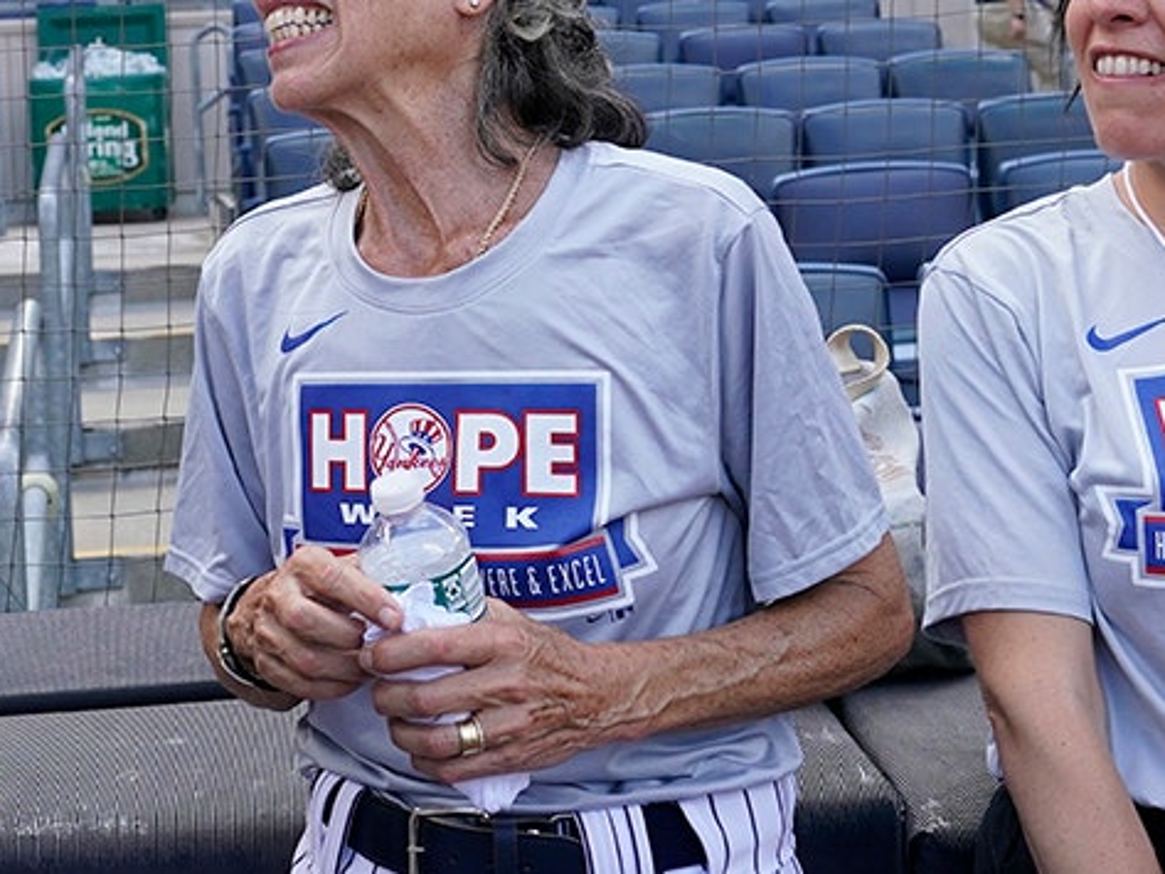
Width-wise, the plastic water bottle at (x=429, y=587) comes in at 7.3 centimeters.
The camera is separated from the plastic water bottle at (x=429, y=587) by 130.5 centimeters.
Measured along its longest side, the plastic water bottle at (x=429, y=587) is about 19.8 centimeters.
